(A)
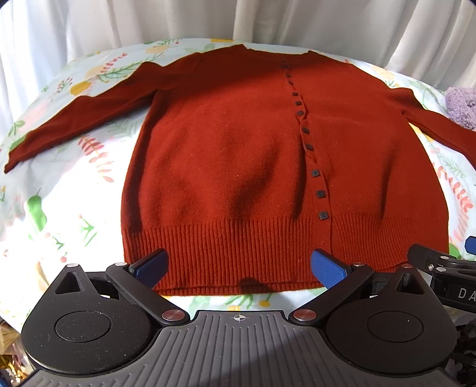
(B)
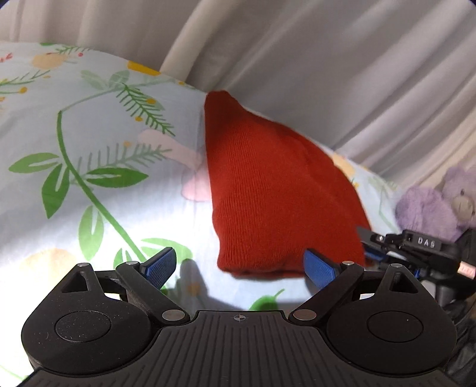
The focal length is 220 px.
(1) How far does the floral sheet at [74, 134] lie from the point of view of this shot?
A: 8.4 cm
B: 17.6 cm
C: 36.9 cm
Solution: B
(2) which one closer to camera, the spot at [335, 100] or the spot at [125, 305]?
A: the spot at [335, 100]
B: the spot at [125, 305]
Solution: B
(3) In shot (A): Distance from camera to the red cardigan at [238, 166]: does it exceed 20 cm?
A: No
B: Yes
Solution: B
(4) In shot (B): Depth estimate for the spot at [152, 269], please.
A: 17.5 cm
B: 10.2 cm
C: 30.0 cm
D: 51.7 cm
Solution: B
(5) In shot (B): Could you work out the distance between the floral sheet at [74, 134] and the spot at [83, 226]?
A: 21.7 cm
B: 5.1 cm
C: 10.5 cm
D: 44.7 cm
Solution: C
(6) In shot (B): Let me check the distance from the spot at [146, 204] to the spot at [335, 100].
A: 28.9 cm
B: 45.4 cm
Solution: B
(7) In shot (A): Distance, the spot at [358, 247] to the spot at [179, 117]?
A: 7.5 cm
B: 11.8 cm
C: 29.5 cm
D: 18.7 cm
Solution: C
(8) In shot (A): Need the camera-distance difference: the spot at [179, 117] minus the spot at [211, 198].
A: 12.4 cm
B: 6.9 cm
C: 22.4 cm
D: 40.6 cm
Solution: B
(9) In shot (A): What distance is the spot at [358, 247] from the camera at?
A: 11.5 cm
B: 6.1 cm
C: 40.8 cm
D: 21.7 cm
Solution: D
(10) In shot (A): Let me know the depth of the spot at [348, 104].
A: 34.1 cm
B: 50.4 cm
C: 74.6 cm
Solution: A
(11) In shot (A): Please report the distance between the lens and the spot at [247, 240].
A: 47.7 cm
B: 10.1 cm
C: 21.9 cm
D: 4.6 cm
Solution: C
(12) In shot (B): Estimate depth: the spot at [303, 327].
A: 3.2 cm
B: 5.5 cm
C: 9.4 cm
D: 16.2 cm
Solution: B
